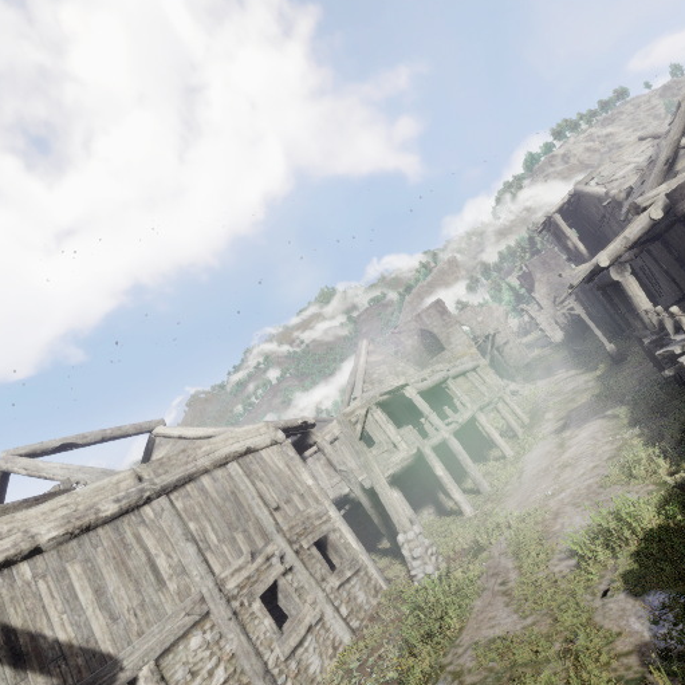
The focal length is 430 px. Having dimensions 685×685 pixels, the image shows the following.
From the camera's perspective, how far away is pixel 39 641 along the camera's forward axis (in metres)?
6.76

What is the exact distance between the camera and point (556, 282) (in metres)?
57.0

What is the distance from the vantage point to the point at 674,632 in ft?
16.6

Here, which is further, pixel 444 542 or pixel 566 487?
pixel 444 542

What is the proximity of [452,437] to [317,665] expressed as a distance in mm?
10145

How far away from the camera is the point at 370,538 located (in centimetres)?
2018

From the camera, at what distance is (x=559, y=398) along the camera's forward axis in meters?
28.0

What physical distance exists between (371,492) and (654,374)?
13.3 metres

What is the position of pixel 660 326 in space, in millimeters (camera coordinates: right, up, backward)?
(8998, 476, -12256)

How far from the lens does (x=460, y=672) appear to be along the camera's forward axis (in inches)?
263

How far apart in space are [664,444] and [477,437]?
16000 mm

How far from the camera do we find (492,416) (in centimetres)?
3693

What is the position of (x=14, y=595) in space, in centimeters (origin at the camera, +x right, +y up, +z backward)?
(-508, -390, -686)

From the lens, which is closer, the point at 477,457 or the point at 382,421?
the point at 382,421

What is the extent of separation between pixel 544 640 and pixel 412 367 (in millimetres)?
20727

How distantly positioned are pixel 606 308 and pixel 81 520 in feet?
130

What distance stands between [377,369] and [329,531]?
1170 centimetres

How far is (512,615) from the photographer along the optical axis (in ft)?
24.1

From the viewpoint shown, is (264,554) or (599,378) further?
(599,378)

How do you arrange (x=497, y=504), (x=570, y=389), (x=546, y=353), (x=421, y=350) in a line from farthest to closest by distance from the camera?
(x=546, y=353)
(x=421, y=350)
(x=570, y=389)
(x=497, y=504)

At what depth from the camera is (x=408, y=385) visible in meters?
19.1

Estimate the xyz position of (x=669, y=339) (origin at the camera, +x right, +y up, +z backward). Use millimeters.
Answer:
(8305, 87, -11015)

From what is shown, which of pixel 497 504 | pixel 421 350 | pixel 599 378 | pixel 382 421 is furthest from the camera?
pixel 421 350
